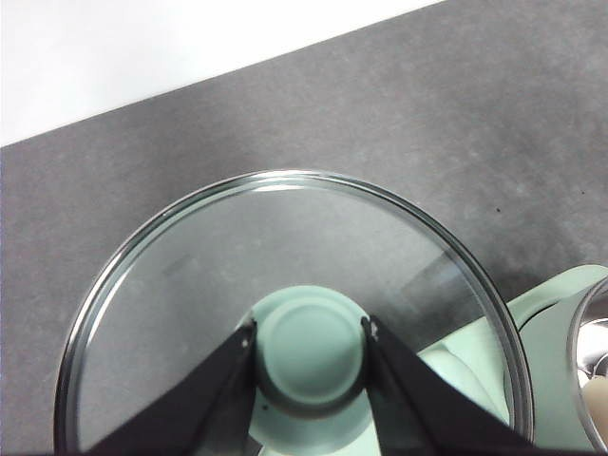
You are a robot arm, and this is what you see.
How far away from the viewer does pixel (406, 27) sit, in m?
0.560
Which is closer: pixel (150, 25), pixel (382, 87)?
pixel (150, 25)
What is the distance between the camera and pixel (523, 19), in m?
0.580
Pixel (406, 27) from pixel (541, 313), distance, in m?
0.396
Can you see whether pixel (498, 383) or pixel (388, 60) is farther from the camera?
pixel (388, 60)
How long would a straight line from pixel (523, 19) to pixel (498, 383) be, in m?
0.496
